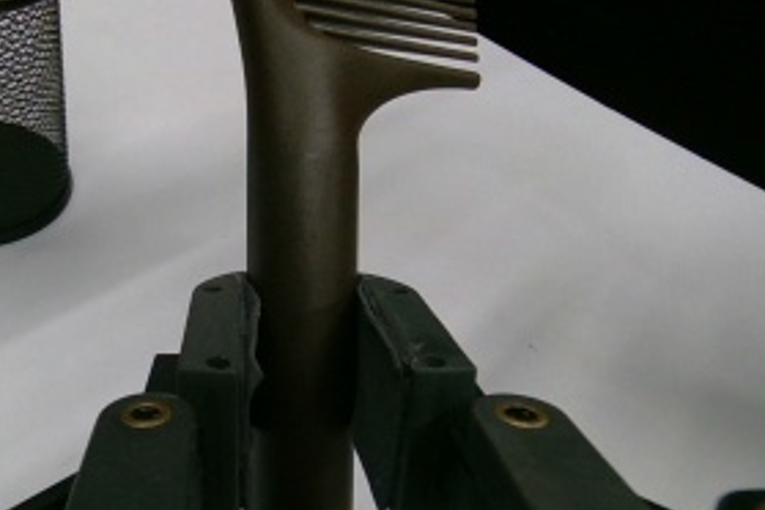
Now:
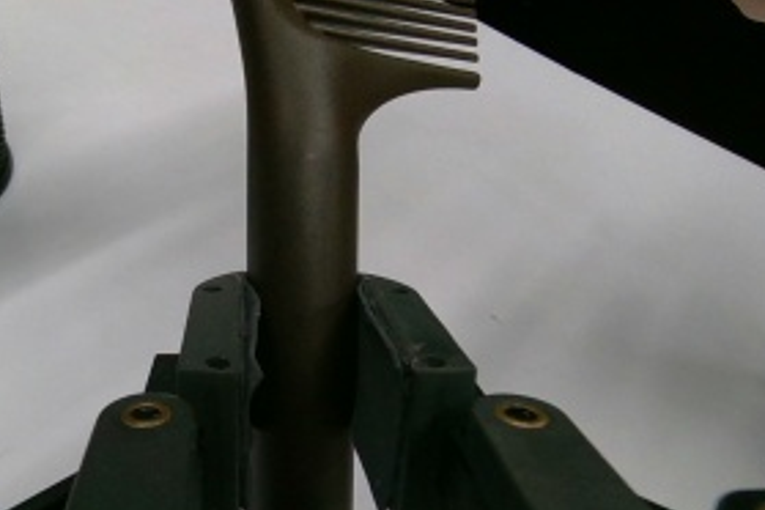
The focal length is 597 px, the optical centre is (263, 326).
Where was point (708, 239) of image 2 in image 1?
[741, 274]
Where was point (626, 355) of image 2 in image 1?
[658, 385]
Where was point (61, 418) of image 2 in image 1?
hidden
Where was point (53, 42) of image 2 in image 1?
[106, 66]
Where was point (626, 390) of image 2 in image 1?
[658, 420]
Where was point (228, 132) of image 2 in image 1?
hidden
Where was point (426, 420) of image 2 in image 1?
on the gripper
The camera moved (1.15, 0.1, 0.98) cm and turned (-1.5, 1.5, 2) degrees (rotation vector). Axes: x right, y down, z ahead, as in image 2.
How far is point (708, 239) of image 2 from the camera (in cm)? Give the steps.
Same point in image 1: (741, 274)
Lens distortion: small
With the camera's turn undone = (741, 274) rotated by (1.5, -1.5, -2) degrees = (715, 243)
Parallax in x = 715 - 708 = 7 px, too small to triangulate
Depth: about 33.7 cm
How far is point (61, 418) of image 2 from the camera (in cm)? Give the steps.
Same point in image 1: hidden, so can't triangulate
Depth: about 19.5 cm
